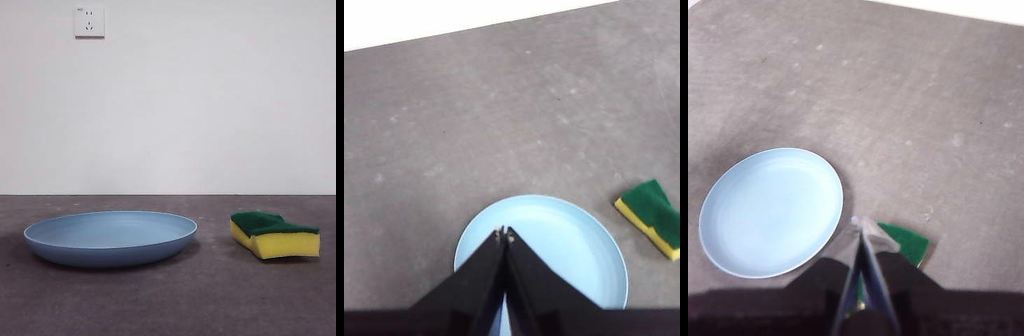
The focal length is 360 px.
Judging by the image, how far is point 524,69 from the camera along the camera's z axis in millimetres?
742

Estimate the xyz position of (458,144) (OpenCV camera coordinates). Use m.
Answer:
(-0.085, -0.037, 0.583)

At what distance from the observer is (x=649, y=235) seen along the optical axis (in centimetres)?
49.0

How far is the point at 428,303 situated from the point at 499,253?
0.031m

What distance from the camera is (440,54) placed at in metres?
0.752

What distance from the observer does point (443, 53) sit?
0.755 m

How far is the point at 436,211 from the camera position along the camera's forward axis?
1.618 ft

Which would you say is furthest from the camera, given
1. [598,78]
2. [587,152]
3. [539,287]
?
[598,78]

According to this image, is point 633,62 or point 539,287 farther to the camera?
point 633,62

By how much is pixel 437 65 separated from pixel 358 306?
0.483 m

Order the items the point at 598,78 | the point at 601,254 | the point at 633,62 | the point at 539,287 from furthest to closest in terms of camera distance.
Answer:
the point at 633,62
the point at 598,78
the point at 601,254
the point at 539,287

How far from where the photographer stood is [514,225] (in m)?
0.481

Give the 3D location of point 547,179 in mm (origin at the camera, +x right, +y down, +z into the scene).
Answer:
(53, 17, 551)

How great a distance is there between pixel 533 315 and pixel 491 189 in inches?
17.87

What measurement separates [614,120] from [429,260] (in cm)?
40.8

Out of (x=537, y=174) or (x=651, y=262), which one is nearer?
(x=651, y=262)

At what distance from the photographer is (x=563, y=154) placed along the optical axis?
1.938ft

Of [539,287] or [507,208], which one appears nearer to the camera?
[539,287]

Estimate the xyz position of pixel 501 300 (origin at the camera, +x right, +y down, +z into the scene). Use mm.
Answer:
(-3, 44, 120)

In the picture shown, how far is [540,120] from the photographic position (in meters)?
0.641

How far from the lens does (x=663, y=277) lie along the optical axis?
18.19 inches

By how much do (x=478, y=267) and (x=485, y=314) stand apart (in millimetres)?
13

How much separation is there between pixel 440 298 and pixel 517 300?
0.074 ft
